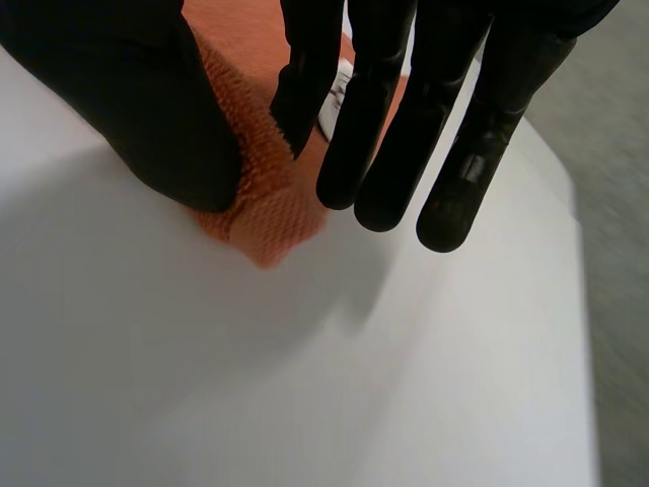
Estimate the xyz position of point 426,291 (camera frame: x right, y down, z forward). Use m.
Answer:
(0.050, 0.024, 0.190)

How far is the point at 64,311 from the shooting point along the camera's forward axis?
0.322ft

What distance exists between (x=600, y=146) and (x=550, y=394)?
0.461m

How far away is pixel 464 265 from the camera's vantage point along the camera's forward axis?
0.729 feet

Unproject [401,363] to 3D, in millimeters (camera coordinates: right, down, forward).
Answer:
(31, 48, 156)

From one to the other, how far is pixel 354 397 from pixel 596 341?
70.7 cm

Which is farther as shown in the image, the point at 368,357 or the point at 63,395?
the point at 368,357

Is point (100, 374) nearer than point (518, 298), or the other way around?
point (100, 374)

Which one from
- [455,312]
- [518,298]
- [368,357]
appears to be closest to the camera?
[368,357]

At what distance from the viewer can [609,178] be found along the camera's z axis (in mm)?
547

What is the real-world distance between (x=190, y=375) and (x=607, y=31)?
60.5cm

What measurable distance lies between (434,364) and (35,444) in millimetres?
137

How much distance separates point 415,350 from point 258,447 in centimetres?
7.9

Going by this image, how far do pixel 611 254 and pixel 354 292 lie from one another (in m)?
0.602

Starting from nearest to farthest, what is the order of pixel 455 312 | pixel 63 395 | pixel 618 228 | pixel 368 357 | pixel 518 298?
pixel 63 395
pixel 368 357
pixel 455 312
pixel 518 298
pixel 618 228

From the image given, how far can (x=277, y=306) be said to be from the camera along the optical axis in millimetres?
136

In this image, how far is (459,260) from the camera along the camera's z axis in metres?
0.222

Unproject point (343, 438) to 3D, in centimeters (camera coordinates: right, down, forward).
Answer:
(0.7, 6.3, 12.6)

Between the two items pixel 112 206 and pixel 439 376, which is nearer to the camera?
pixel 112 206

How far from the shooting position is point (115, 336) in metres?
0.103

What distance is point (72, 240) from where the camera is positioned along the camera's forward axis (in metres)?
0.106

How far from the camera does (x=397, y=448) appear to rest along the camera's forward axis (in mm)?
136

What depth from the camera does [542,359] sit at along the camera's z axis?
22.5 cm
